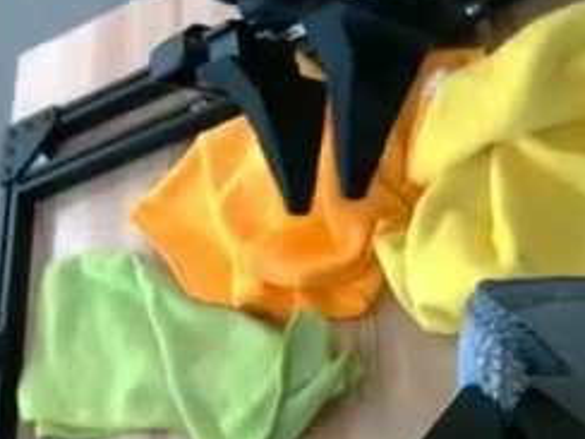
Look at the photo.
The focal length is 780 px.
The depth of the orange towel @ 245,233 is 546mm.
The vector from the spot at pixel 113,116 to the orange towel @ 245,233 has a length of 218mm.
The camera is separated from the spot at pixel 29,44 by 2498mm.
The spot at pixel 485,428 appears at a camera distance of 85mm.
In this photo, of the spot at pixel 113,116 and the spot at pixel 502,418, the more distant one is the spot at pixel 113,116.
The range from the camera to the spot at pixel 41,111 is 734mm.
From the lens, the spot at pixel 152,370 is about 549mm away.
